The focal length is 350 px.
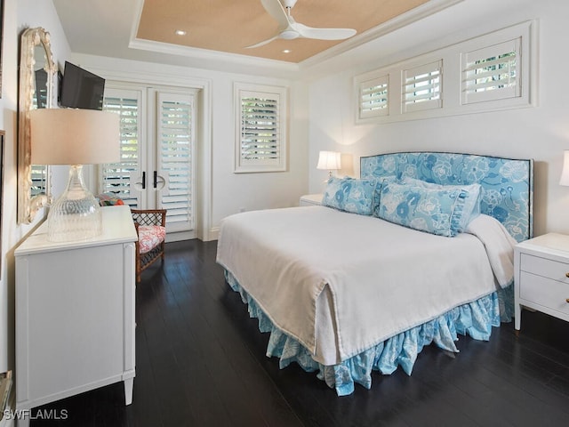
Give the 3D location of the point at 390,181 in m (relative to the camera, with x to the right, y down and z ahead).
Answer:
(1.08, -0.33, 3.56)

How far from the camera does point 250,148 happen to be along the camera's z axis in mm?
5371

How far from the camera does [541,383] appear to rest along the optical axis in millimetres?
1941

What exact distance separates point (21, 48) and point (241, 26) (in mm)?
2327

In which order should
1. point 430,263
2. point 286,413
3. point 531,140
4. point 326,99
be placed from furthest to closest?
1. point 326,99
2. point 531,140
3. point 430,263
4. point 286,413

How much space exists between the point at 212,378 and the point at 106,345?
2.01ft

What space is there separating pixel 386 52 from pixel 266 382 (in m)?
3.67

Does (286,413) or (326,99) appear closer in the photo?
(286,413)

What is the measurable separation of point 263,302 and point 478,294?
1492 mm

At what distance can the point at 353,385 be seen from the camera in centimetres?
191

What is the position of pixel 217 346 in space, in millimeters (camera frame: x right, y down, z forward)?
(-448, 888, 2344)

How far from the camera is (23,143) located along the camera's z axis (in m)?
1.72

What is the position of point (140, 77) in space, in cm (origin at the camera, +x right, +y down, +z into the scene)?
(-184, -174, 450)

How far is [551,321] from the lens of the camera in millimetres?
2668

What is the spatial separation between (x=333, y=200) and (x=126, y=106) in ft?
9.84

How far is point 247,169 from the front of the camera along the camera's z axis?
5.35 metres

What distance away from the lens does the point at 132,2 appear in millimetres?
2746

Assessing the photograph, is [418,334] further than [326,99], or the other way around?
[326,99]

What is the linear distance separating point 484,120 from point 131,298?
10.5 ft

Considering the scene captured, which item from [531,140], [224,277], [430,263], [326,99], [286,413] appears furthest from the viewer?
[326,99]

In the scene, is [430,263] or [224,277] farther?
[224,277]

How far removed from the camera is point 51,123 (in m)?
1.65

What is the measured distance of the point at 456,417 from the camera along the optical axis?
1.68 meters
